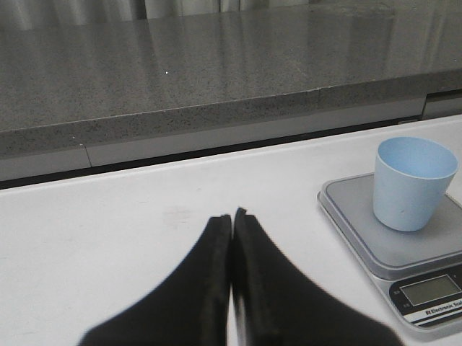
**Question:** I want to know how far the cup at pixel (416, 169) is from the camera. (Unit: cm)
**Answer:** about 39.2 cm

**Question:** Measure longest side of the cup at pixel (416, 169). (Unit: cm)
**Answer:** about 10.0 cm

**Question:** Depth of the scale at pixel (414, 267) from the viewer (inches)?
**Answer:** about 13.7 in

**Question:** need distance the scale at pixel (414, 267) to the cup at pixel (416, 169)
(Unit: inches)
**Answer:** about 4.2 in

